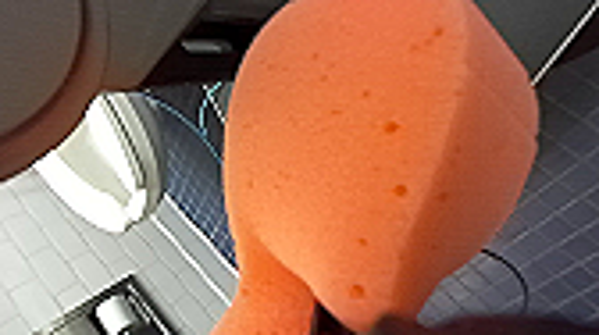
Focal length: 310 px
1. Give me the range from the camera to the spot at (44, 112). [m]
approximately 0.104 meters
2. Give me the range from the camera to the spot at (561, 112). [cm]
approximately 56.3 centimeters
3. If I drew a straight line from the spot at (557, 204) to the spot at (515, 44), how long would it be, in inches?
approximately 17.5 inches
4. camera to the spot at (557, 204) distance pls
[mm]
approximately 613 millimeters
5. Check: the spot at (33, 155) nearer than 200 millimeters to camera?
yes
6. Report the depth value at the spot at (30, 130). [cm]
approximately 10.2 centimeters
